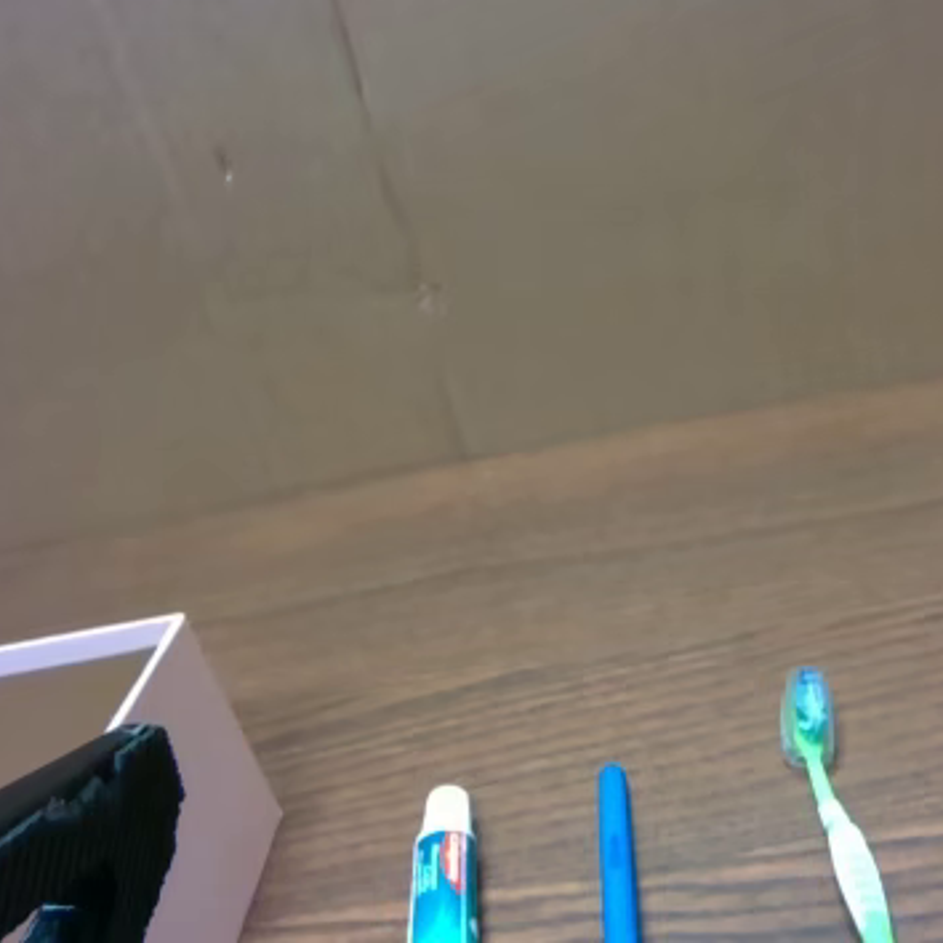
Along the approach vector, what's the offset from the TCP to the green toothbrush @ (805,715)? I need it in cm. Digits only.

18.5

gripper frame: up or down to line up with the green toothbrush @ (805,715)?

down

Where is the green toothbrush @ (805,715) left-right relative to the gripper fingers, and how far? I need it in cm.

8.5 right

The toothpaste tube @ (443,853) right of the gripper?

no

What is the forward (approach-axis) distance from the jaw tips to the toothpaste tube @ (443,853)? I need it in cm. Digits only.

14.2

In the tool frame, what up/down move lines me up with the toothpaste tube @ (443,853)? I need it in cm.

17.5 down

